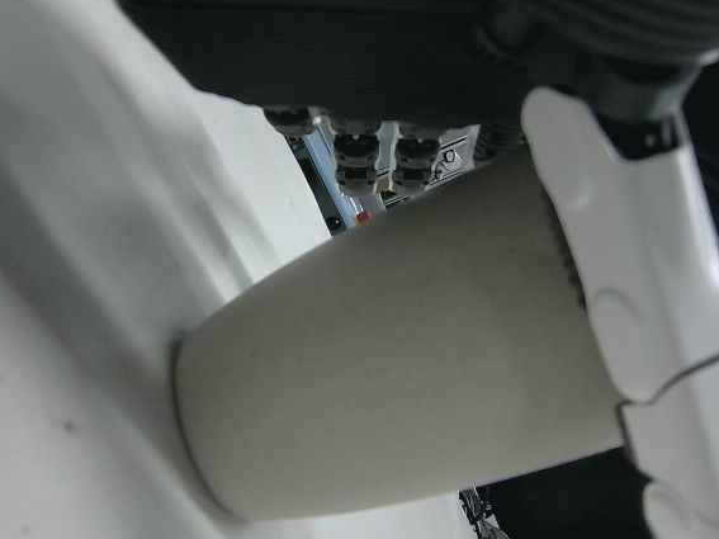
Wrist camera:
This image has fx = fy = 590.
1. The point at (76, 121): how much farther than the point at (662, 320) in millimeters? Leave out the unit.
76
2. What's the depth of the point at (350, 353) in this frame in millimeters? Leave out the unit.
115
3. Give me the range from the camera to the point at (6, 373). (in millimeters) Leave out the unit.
94
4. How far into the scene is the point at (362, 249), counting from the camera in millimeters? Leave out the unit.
123
